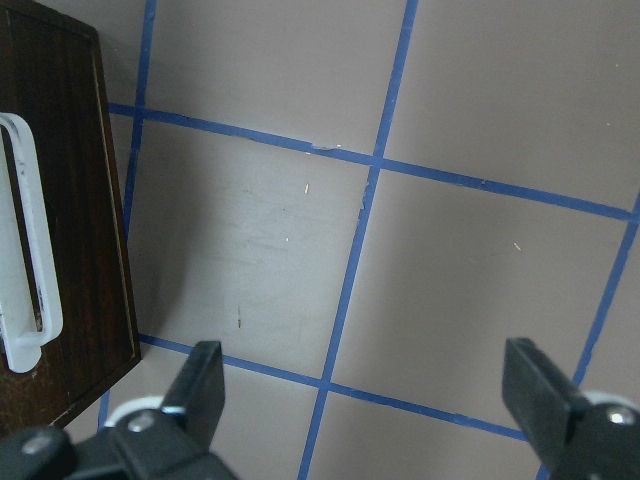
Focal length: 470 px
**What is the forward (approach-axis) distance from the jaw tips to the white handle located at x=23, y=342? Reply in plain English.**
152 millimeters forward.

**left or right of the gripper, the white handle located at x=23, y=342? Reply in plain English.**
For the white handle located at x=23, y=342, it's left.

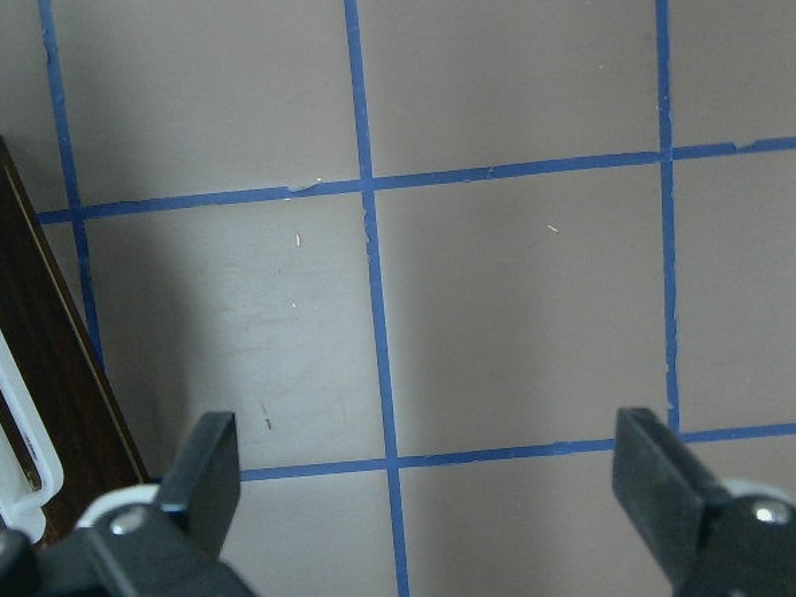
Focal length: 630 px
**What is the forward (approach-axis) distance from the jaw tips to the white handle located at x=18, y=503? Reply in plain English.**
171 millimeters forward.

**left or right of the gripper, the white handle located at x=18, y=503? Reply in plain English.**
For the white handle located at x=18, y=503, it's left.

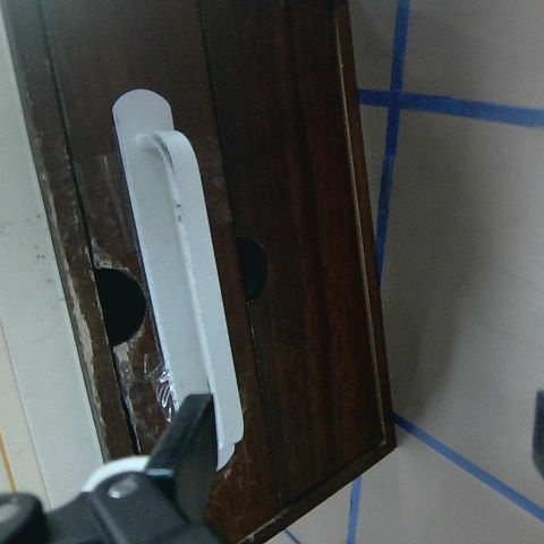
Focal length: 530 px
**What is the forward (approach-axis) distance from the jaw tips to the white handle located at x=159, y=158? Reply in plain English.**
106 millimeters forward.

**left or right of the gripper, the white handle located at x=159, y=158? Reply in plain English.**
For the white handle located at x=159, y=158, it's left.

